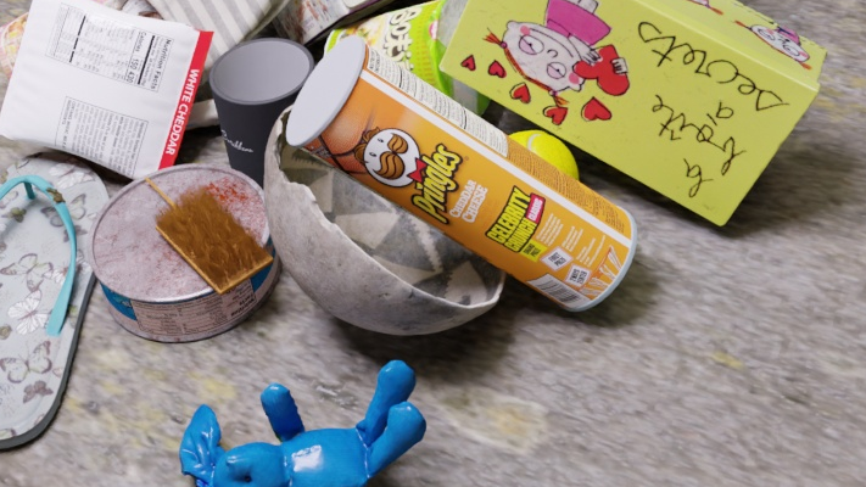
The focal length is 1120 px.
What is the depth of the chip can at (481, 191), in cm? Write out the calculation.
Opposite edges: (305, 81), (627, 273)
True span across the view ≈ 22.9 cm
Span in the image = √((627 - 305)² + (273 - 81)²) = 375 px
Distance from the camera = focal length × true span / span in the image = 1120 × 22.9 / 375 = 68.4 cm
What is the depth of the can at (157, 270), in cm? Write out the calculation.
Opposite edges: (92, 260), (278, 260)
True span across the view ≈ 13.1 cm
Span in the image = 278 - 92 = 186 px
Distance from the camera = focal length × true span / span in the image = 1120 × 13.1 / 186 = 78.9 cm
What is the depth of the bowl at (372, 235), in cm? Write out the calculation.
Opposite edges: (269, 136), (492, 307)
True span across the view ≈ 18.1 cm
Span in the image = √((492 - 269)² + (307 - 136)²) = 281 px
Distance from the camera = focal length × true span / span in the image = 1120 × 18.1 / 281 = 72.1 cm
